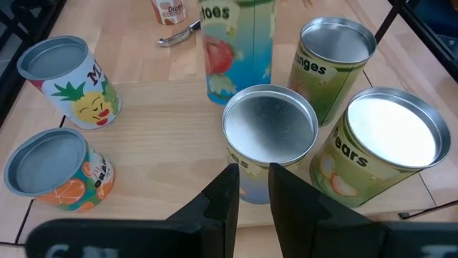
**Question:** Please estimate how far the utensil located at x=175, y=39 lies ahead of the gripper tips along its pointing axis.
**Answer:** 14.6 in ahead.

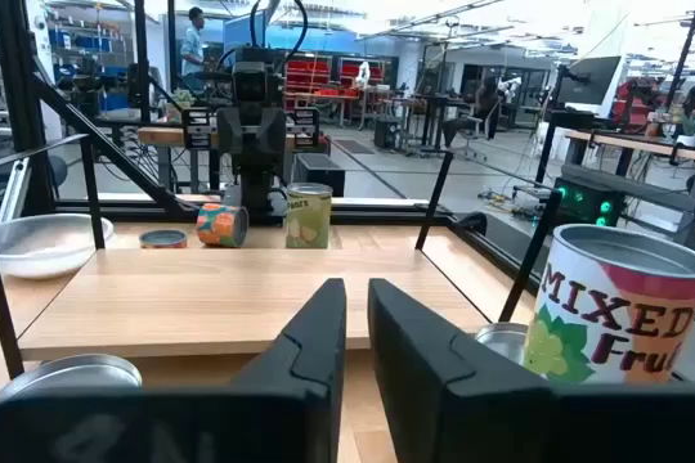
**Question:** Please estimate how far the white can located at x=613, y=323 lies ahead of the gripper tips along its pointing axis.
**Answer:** 2.4 in ahead.

